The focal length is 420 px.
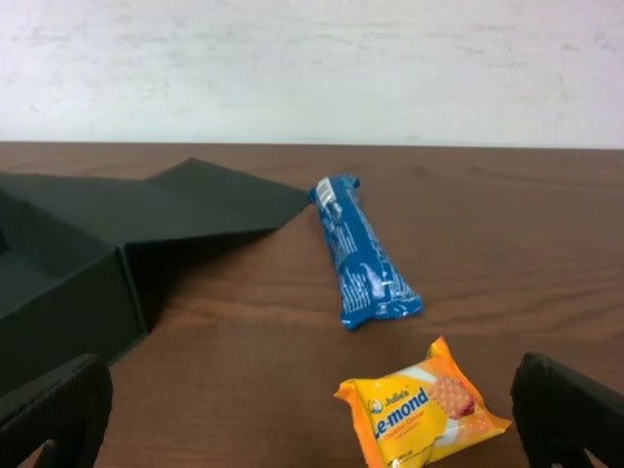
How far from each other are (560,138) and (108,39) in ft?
2.078

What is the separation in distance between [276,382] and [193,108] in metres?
0.453

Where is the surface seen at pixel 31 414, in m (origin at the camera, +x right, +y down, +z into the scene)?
(-0.048, 0.031, 0.070)

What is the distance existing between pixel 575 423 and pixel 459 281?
0.293 meters

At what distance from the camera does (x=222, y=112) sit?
601 mm

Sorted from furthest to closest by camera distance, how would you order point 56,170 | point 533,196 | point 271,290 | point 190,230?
1. point 56,170
2. point 533,196
3. point 271,290
4. point 190,230

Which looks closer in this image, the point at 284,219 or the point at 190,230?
the point at 190,230

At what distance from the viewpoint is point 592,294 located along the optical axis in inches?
13.46

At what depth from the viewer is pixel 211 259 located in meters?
0.380

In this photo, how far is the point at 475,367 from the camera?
283mm

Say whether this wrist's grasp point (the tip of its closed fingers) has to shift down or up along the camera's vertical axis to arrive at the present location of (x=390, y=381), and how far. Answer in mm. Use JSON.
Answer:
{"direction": "down", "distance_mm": 52}

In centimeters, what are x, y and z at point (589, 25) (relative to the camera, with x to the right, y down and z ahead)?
(33.7, -25.3, 51.0)

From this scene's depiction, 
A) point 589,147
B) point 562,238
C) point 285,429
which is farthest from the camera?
point 589,147

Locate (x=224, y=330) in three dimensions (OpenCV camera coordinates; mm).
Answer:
(-64, 71, 309)

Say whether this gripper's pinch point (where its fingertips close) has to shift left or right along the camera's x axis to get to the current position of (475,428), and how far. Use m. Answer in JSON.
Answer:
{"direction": "right", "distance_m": 0.091}

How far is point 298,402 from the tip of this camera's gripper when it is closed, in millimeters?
180

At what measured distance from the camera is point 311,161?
0.554m

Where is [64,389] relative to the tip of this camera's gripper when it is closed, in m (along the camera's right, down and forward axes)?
(-0.046, -0.005, -0.016)

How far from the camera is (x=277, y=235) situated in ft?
1.350

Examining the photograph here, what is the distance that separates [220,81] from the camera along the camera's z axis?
0.576m

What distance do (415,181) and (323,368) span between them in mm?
295

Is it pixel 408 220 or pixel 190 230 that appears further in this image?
pixel 408 220

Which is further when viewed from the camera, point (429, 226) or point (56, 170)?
point (56, 170)

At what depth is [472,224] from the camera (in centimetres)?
42.9

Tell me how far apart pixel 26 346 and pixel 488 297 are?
31.7 centimetres

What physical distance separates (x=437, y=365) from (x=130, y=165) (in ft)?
1.521

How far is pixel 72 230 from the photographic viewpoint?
28.6 cm
